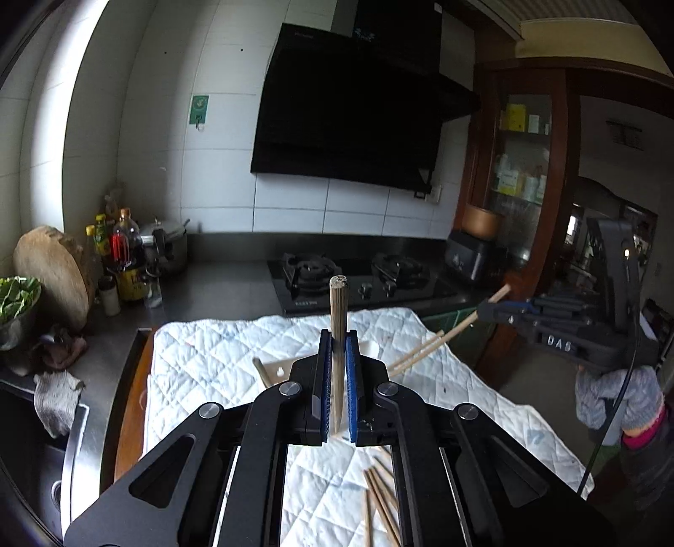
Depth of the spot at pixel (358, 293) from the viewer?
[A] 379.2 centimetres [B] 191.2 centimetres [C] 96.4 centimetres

[C]

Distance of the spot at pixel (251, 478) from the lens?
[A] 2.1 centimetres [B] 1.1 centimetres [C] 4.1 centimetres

[C]

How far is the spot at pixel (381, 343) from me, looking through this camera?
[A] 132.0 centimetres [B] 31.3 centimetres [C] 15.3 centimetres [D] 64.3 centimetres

[D]

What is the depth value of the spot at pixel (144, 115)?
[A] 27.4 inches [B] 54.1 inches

[A]

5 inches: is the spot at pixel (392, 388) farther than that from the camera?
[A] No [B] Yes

[A]

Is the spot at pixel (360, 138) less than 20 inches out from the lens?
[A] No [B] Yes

[A]

